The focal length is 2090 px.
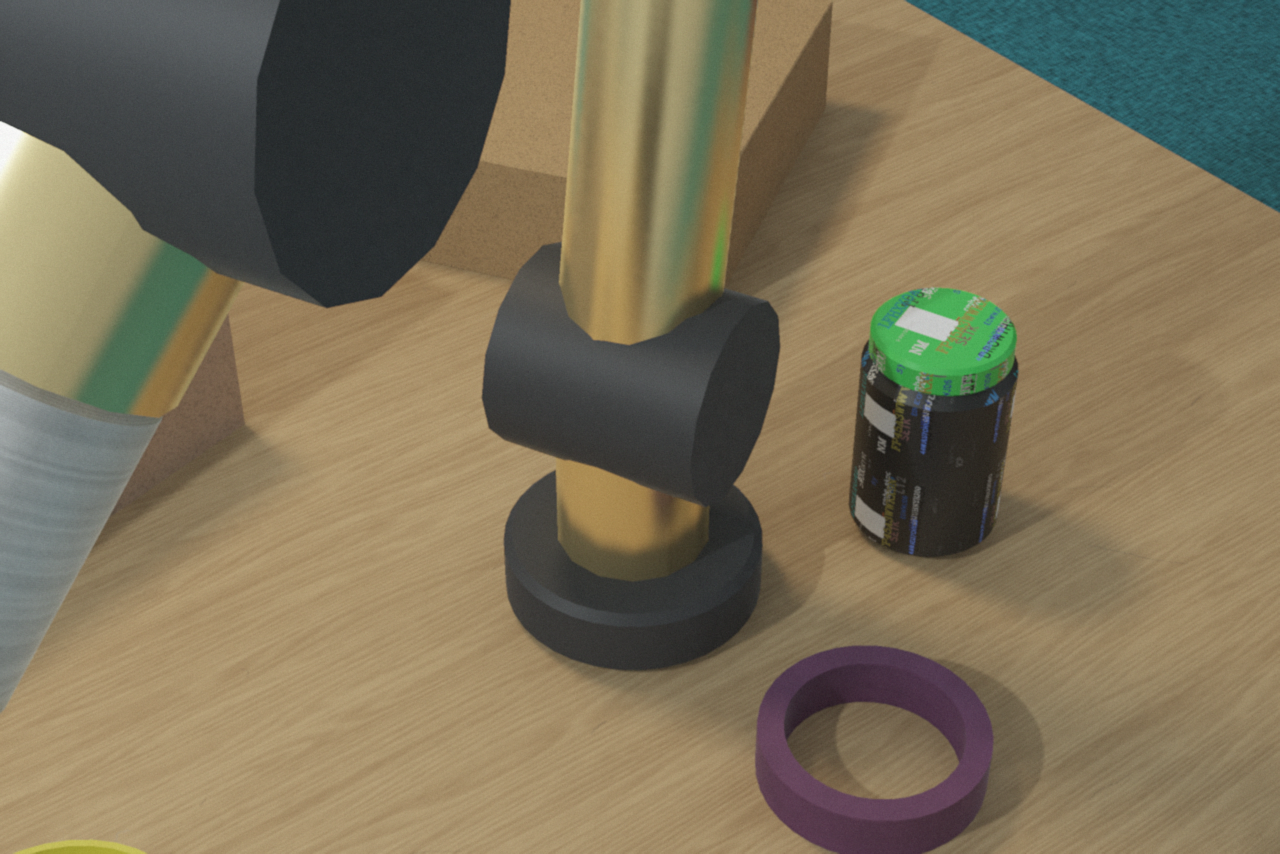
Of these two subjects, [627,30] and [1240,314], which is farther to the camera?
[1240,314]

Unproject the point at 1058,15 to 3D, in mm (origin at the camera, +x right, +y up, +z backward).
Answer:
(569, 559, -2838)

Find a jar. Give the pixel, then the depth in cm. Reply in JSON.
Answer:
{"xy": [933, 421], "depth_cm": 92.8}

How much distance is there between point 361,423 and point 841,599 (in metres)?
0.268

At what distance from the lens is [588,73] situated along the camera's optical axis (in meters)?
0.808

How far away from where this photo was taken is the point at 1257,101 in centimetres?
266.3

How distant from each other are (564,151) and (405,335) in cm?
13.1

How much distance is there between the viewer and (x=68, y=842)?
2.673 ft

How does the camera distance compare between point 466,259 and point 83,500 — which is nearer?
point 83,500

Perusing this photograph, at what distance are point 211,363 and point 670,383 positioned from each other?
289 mm

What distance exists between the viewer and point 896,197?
1228 mm

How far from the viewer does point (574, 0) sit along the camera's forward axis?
125.7 centimetres

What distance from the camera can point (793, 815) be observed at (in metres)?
0.853

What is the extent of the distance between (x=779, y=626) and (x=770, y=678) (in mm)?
33

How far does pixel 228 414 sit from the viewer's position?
105.0 cm

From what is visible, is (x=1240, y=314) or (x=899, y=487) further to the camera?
(x=1240, y=314)

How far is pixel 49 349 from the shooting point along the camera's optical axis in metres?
0.387

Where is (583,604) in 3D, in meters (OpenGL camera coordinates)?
(-0.025, -0.078, -0.912)
